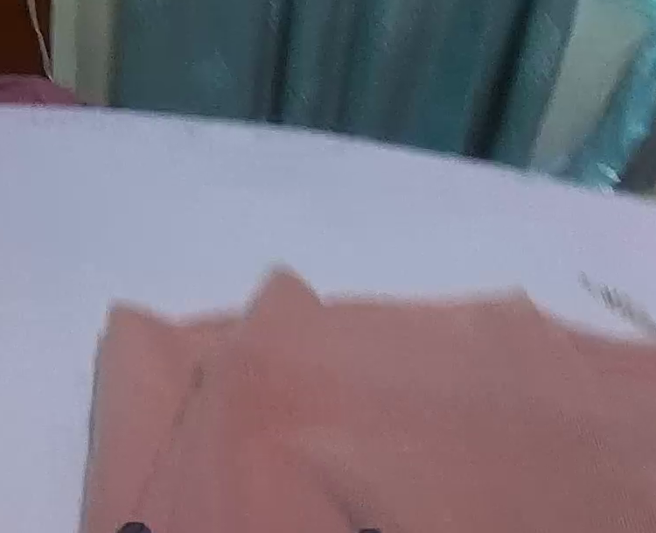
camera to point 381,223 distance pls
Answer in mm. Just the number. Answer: 382
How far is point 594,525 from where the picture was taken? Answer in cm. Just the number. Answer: 20.2
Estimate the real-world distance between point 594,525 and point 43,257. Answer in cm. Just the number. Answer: 26.4
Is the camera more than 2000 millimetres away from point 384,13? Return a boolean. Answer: false
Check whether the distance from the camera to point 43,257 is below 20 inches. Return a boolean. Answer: true
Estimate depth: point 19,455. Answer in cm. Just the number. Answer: 18.8
